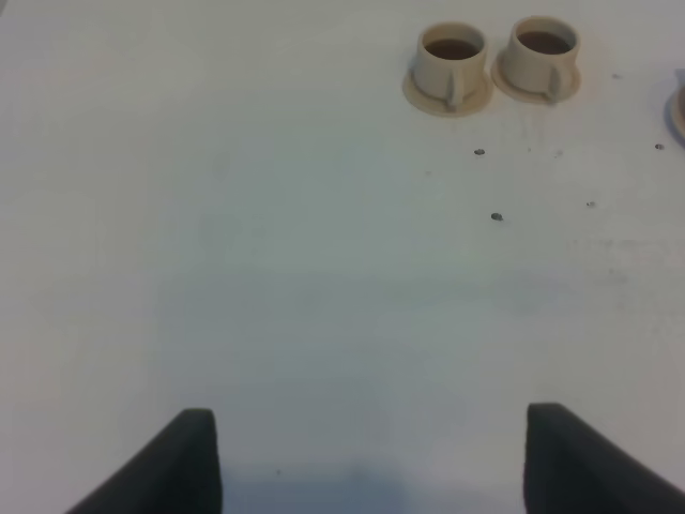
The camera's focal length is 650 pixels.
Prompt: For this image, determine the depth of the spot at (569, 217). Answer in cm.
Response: About 38.0 cm from the camera.

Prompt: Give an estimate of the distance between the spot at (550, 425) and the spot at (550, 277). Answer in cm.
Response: ~25.7 cm

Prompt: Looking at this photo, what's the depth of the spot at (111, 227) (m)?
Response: Roughly 0.362 m from the viewpoint.

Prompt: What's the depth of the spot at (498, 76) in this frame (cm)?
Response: Estimated at 44.8 cm.

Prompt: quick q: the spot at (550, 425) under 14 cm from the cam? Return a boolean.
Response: True

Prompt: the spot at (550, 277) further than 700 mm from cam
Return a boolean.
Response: False

